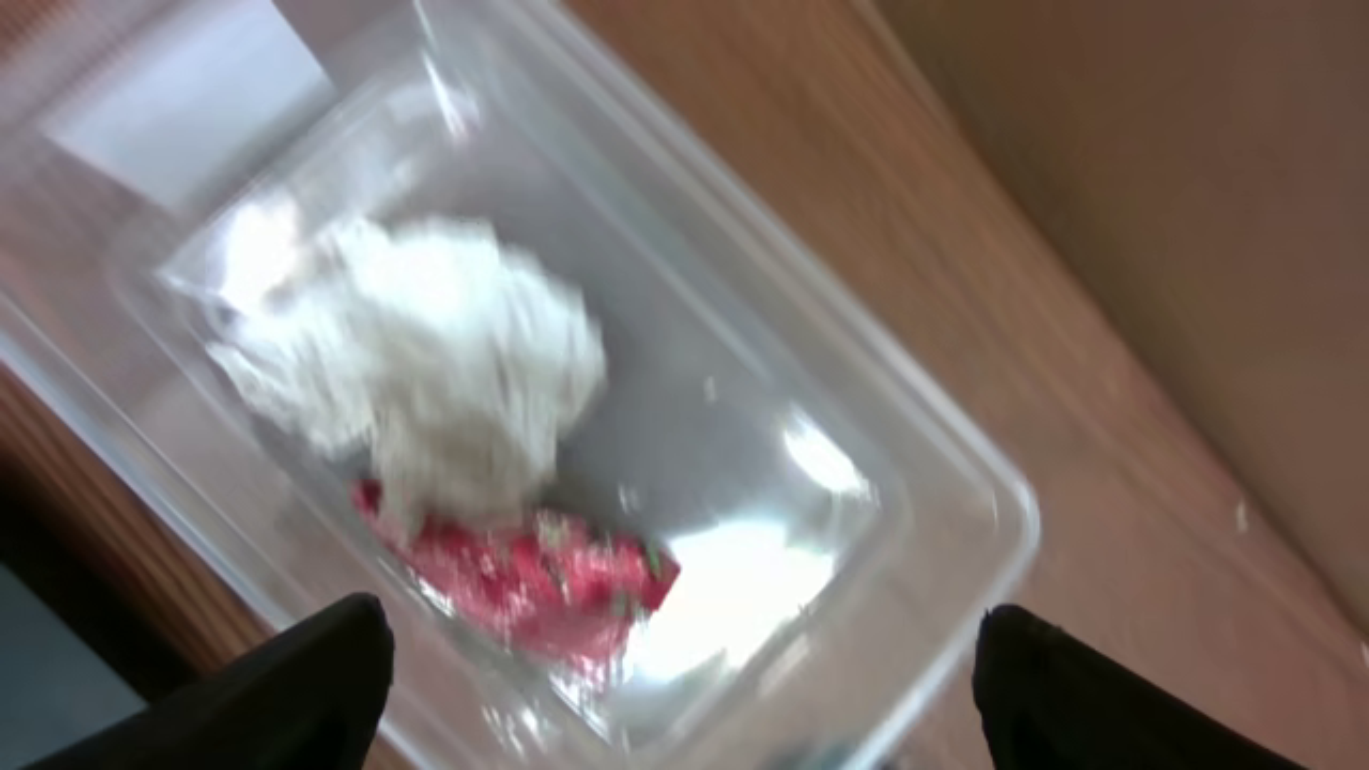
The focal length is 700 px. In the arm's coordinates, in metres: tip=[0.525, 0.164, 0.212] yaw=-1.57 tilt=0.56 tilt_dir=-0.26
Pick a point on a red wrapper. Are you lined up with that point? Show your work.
Red wrapper: pixel (552, 584)
Spot straight below the gripper: (604, 503)
Error right in the image: about -0.021 m
Error up in the image: about -0.031 m
Image right, in the arm's axes = (cos(yaw), sin(yaw)) = (cos(-1.57), sin(-1.57)) = (0.001, -1.000)
Image up, in the arm's axes = (-sin(yaw), cos(yaw)) = (1.000, 0.001)
Move = error right * image right + error up * image up = -0.021 * (0.001, -1.000) + (-0.031) * (1.000, 0.001) = (-0.031, 0.021) m
New position = tip + move = (0.525, 0.164) + (-0.031, 0.021) = (0.494, 0.185) m
Distance to move = sqrt((-0.031)^2 + 0.021^2) = 0.037 m
Lined up (within 0.02 m)? 0.037 >= 0.02, so no
